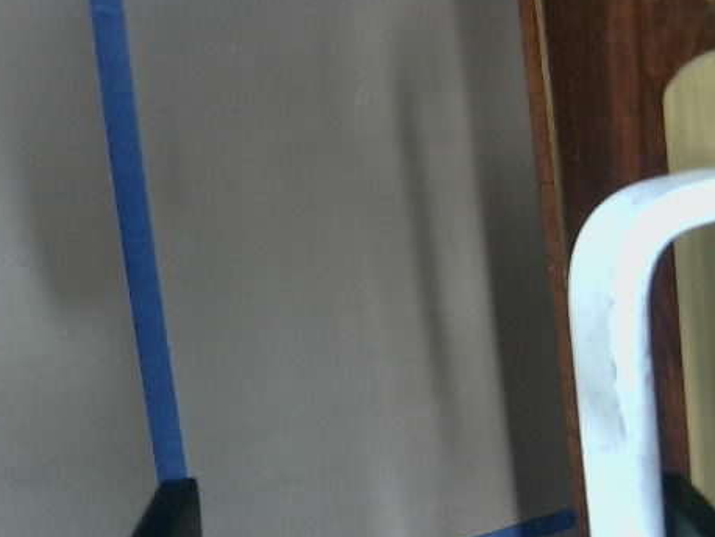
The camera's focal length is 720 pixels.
Prompt: Estimate how far from the lens the surface at (411, 394) is. Answer in centimeters. Digits only.
Response: 28.6

Prompt: Estimate the camera's range to the surface at (150, 401). Answer in centimeters. Digits only.
Response: 25.1

Prompt: What is the direct line distance between the surface at (651, 445) and the surface at (147, 361), in centimeters? Digits only.
Response: 16.8

Prompt: Is it the surface at (147, 361) or the surface at (651, 445) that's farther from the camera?
Response: surface at (147, 361)

